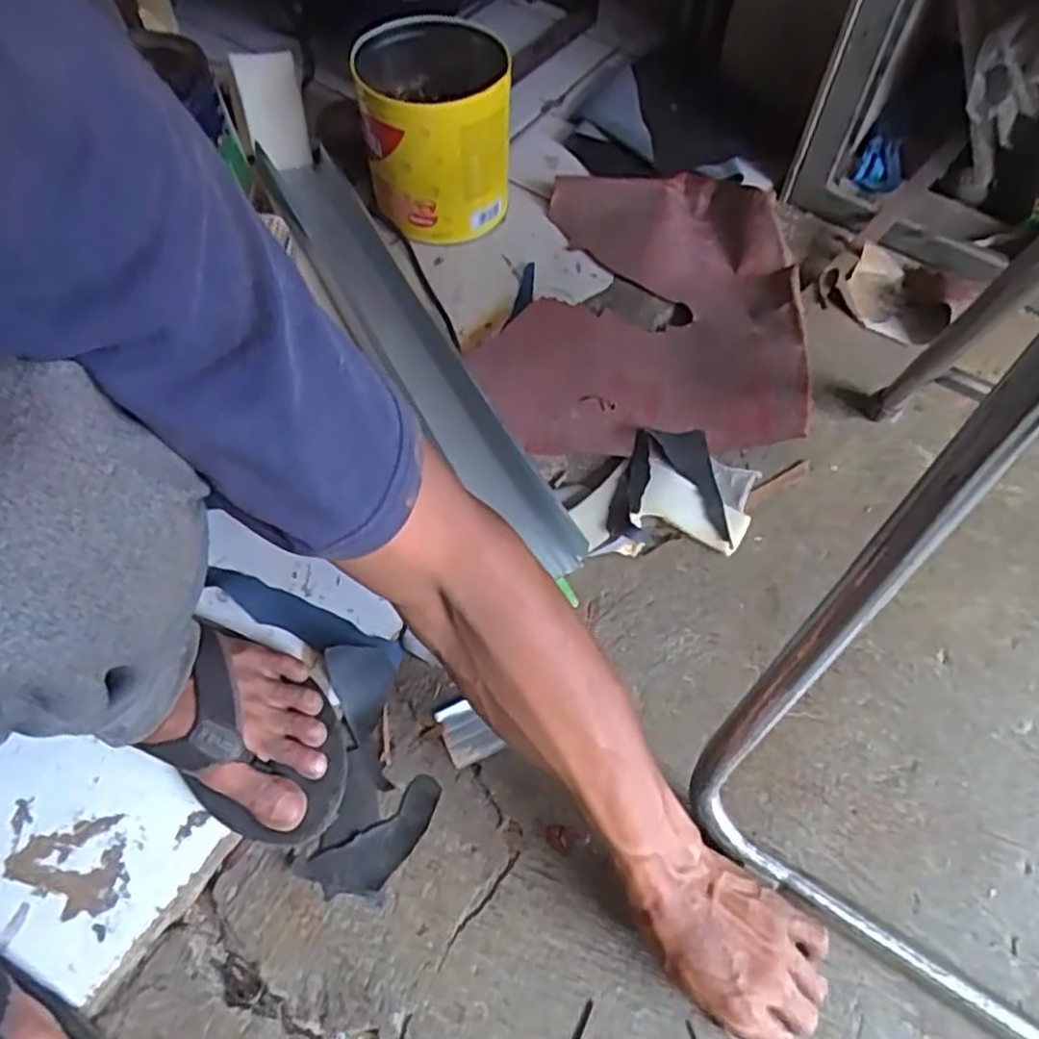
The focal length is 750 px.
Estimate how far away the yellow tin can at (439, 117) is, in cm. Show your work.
Edges: (429, 14), (429, 244)
Physical span: about 23.8 cm
Span in the image = 244 - 14 = 230 px
Depth = focal length * physical span / span in the image = 750 * 23.8 / 230 = 77.6 cm
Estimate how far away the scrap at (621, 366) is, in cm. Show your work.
Edges: (464, 357), (808, 357)
Physical span: about 35.8 cm
Span in the image = 808 - 464 = 344 px
Depth = focal length * physical span / span in the image = 750 * 35.8 / 344 = 78.1 cm
